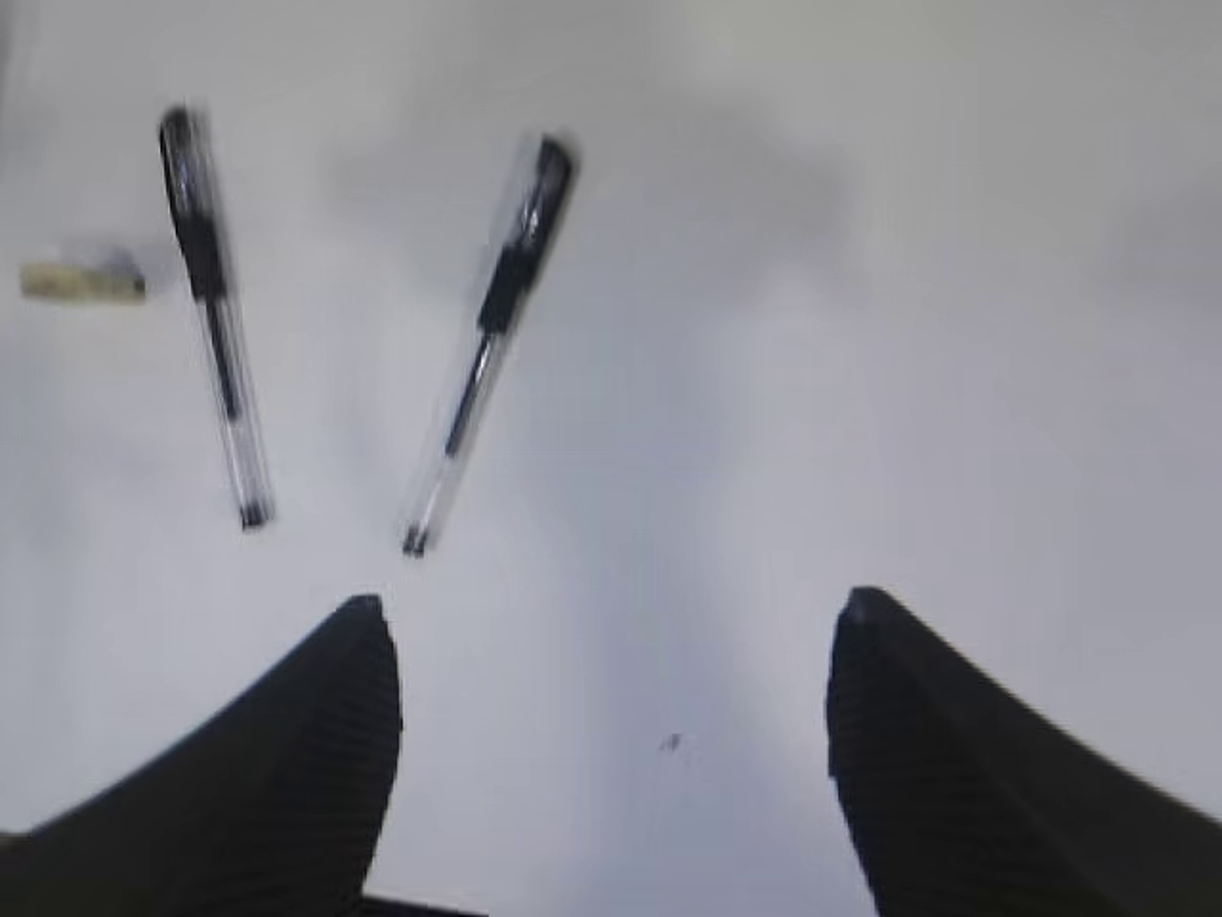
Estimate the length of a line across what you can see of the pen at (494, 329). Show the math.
Physical span ≈ 14.4 cm
Endpoints: (411, 555), (563, 145)
Apparent span = √((563 - 411)² + (555 - 145)²) = 437 px
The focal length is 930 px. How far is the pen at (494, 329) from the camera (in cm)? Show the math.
Distance = focal length · physical span / apparent span = 930 · 14.4 / 437 = 30.6 cm
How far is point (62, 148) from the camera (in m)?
0.333
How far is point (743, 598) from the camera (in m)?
0.306
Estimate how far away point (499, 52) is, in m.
0.310
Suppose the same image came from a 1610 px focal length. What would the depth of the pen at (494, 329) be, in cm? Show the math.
Distance = focal length · physical span / apparent span = 1610 · 14.4 / 437 = 53.1 cm
